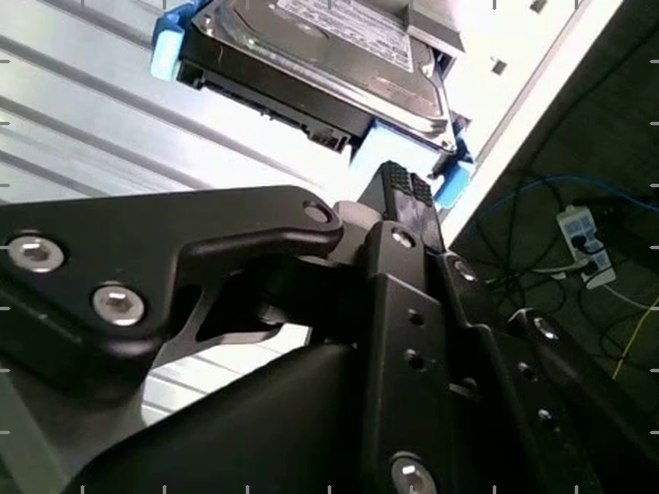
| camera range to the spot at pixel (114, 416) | 7cm |
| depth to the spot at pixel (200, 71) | 20cm |
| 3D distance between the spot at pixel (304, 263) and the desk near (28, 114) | 34cm |
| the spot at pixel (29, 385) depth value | 7cm |
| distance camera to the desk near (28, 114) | 38cm |
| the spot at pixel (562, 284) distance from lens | 141cm |
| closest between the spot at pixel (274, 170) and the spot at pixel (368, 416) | the spot at pixel (368, 416) |
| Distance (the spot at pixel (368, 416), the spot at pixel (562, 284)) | 146cm |
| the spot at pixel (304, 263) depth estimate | 11cm |
